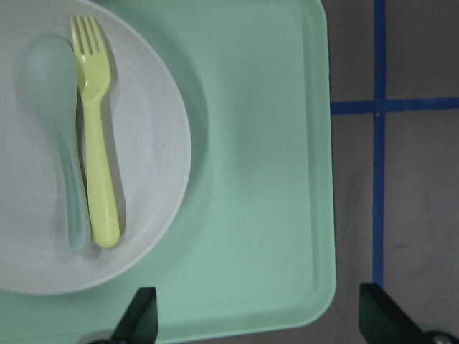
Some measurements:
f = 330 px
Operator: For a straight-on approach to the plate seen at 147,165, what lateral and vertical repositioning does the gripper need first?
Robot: Left: 7.7 centimetres / up: 5.4 centimetres.
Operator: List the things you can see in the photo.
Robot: A yellow fork, a pale green spoon, a white plate, a mint green tray, a dark surface with blue lines, and dark gripper parts are in view.
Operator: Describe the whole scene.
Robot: A yellow fork and a pale green spoon lie side by side on a round white plate, which sits on a mint green tray. The tray rests on a dark grey surface marked with crossing blue lines. Dark gripper fingers show at the bottom edge of the photo.
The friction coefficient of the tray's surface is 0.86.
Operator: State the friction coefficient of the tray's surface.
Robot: The friction coefficient of the tray's surface is 0.86.
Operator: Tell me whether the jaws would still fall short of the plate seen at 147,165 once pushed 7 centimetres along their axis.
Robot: Yes.
